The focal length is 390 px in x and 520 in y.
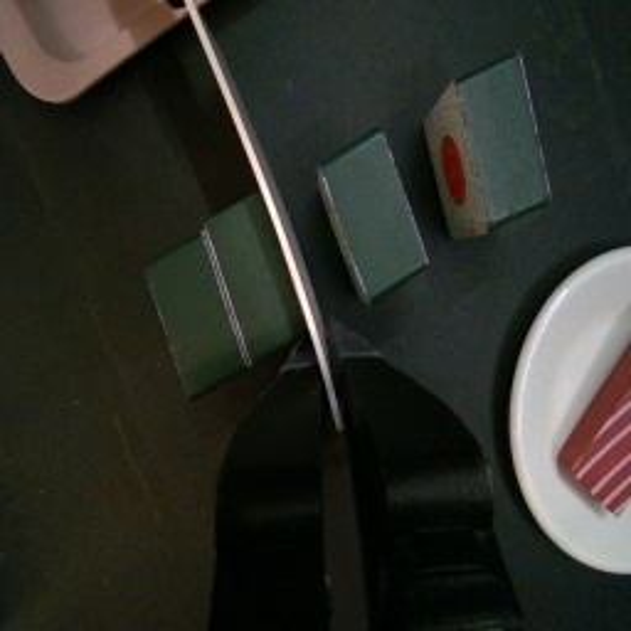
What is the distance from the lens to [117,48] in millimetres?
148

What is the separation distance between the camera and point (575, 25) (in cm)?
15.8

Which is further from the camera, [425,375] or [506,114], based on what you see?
[425,375]

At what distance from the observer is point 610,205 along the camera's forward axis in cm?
15.9

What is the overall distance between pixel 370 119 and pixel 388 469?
118 mm

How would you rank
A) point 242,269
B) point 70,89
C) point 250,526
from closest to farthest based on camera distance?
point 250,526
point 242,269
point 70,89

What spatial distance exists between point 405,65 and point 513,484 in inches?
5.56

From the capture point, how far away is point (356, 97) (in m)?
0.157

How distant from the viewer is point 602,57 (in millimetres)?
158

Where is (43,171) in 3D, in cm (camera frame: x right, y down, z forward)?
(-11.1, -4.3, 15.4)

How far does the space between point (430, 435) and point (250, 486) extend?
0.037 m

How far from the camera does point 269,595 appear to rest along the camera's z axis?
0.066 meters

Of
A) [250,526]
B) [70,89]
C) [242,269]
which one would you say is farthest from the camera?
[70,89]

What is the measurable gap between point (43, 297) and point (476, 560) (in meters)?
0.170

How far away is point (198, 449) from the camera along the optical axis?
0.524 feet

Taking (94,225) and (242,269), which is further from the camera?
(94,225)

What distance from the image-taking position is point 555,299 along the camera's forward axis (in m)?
0.157

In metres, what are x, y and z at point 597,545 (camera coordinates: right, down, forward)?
(0.120, 0.075, 0.164)

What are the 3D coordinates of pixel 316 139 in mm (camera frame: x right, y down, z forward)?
(0, -54, 159)

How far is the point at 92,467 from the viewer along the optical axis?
0.159 meters

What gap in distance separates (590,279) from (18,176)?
23.4 cm

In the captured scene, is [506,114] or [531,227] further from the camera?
[531,227]

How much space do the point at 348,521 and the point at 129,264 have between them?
12.3 cm
